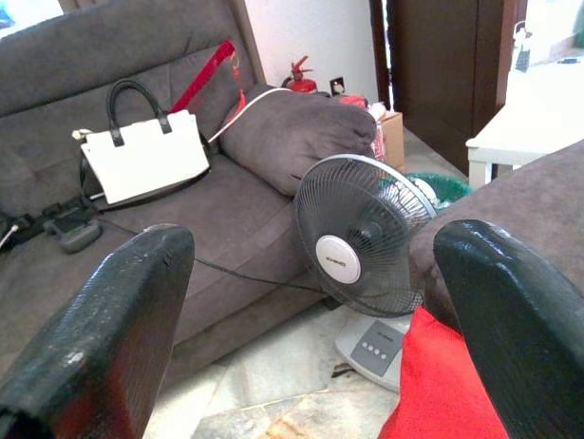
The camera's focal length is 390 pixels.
(1) The spot at pixel (42, 173) — depth?
Solution: 1045 millimeters.
(2) Which is nearer to the camera, would you say: the spot at pixel (499, 275) or the spot at pixel (1, 210)?
Solution: The spot at pixel (499, 275).
(3) the depth at the spot at pixel (560, 158)?
Solution: 552 millimeters.
(4) Tell me the distance between the spot at pixel (290, 307) and the spot at pixel (560, 158).
Solution: 674 millimeters.
(5) I need the actual distance from the spot at pixel (499, 275) to the spot at pixel (42, 173), not the on-screen one.
Solution: 1224 millimeters.
(6) i need the depth for the spot at pixel (223, 143)
Solution: 1179 millimeters.
(7) How far are the spot at pixel (102, 160) and the spot at pixel (1, 210) from each other?
Solution: 329 millimeters.
(8) Compute the depth of the spot at pixel (290, 307) in camera coordinates.
Solution: 996 millimeters.
